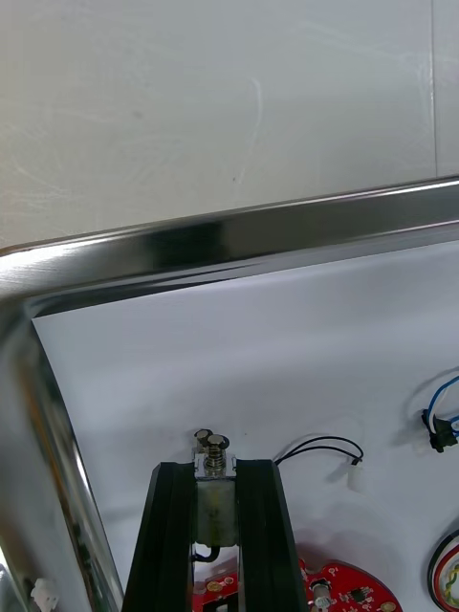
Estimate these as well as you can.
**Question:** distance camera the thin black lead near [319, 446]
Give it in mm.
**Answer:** Approximately 141 millimetres.

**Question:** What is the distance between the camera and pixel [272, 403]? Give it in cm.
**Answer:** Its depth is about 13.4 centimetres.

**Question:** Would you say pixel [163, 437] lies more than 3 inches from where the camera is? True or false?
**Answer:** true

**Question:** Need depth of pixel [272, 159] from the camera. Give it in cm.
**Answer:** Its depth is about 11.5 centimetres.

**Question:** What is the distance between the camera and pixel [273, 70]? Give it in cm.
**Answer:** It's 10.9 centimetres away.

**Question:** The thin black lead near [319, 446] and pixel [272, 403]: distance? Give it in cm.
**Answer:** It's about 2.7 centimetres.

